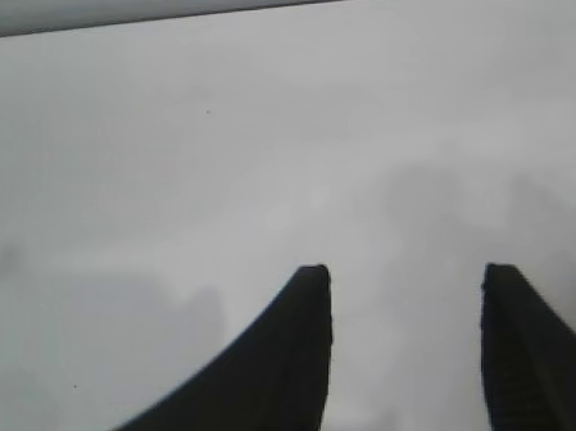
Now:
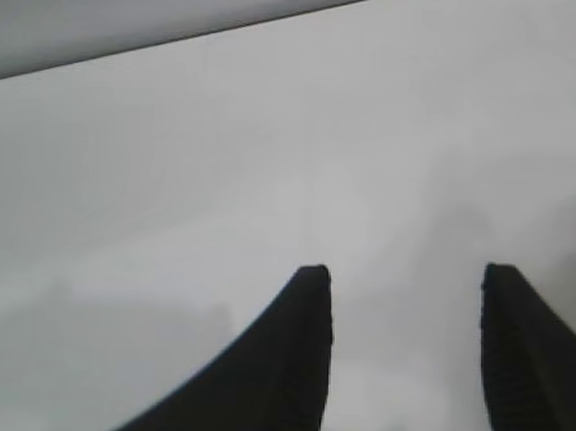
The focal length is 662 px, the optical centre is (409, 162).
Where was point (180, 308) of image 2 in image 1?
[169, 319]
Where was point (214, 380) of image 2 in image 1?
on the gripper
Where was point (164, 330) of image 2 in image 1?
[149, 342]
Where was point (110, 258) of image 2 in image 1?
[98, 256]
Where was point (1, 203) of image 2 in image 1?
out of view
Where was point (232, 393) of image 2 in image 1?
on the gripper
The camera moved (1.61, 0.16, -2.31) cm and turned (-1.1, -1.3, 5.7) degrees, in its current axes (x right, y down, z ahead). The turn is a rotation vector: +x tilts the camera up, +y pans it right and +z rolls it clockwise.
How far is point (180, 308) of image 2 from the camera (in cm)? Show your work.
Same point in image 1: (169, 319)
Lens distortion: small
Corrected for the turn = (169, 319) rotated by (1.1, 1.3, -5.7) degrees = (203, 327)
Disparity in x = 203 - 180 = 23 px
Pixels from centre = 203 - 409 = -206 px
Depth = (focal length * move right - pixels from centre * move ahead) / disparity = (662 * 1.61 - (-206) * (-2.31)) / 23 = (1065.82 - 475.86) / 23 = 589.96 / 23 = 25.7 cm
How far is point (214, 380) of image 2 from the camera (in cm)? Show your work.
Same point in image 1: it moves with the camera, so can't triangulate
Depth by eye ≈ 8.2 cm
